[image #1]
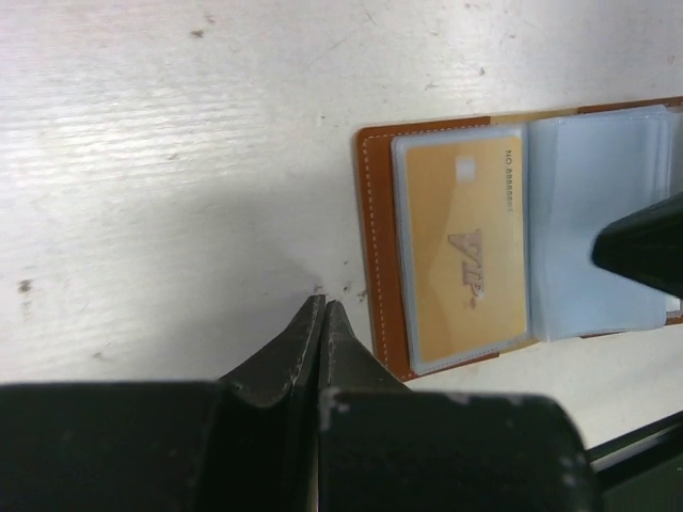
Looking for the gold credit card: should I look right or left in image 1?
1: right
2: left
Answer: 1
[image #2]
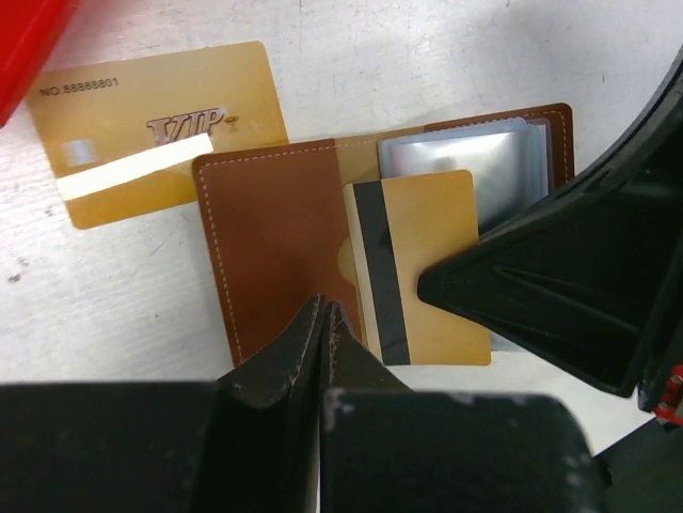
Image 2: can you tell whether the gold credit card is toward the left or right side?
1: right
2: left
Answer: 2
